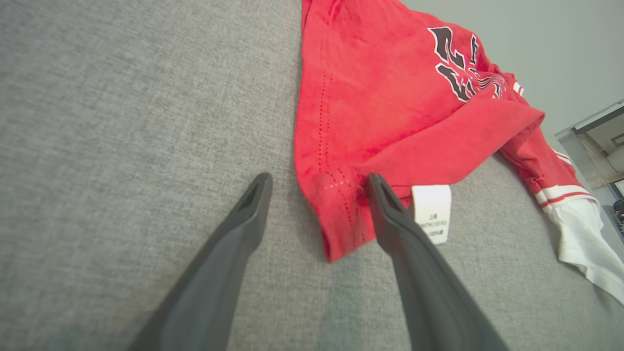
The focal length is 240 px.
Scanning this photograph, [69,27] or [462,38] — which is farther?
[462,38]

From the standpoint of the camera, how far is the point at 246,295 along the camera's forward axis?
0.251ft

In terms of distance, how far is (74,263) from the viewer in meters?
0.060

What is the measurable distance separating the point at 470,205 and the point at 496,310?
2.34 inches

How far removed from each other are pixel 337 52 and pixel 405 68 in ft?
0.242

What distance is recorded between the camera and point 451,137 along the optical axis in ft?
0.475

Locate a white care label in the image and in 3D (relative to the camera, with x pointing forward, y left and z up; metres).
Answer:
(431,209), at (0.117, -0.059, -0.020)

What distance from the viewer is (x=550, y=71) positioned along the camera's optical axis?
2.303 feet

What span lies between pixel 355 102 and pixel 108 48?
0.114m

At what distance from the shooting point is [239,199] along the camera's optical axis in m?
0.083

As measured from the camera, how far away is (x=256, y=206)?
0.259 feet

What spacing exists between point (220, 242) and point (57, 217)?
0.148 ft

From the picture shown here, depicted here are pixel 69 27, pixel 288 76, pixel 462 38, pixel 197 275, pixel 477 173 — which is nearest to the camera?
pixel 197 275

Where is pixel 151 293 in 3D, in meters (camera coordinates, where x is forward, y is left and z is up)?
(0.066, 0.046, -0.036)

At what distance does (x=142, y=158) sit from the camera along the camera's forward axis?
0.254 ft

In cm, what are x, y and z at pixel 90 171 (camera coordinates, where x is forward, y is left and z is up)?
(6.9, 6.7, -0.1)

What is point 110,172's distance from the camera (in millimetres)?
72

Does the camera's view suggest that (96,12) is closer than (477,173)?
Yes
